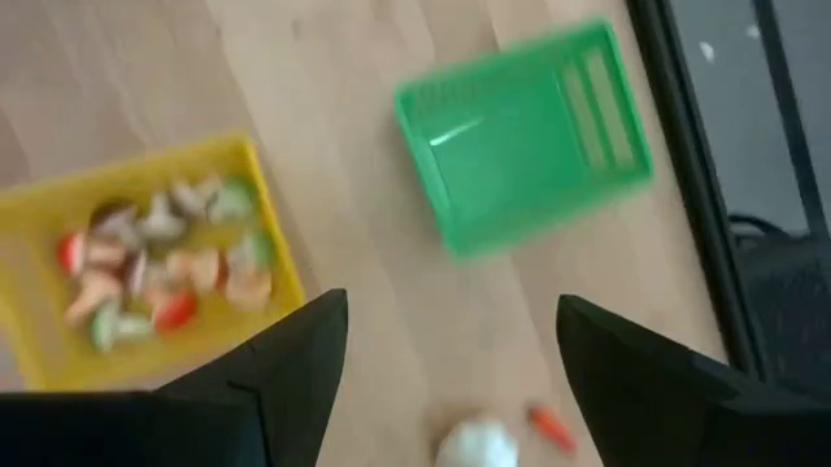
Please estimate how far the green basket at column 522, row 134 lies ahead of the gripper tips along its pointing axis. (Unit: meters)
around 0.231 meters
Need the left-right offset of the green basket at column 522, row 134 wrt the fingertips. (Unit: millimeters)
right by 68 millimeters
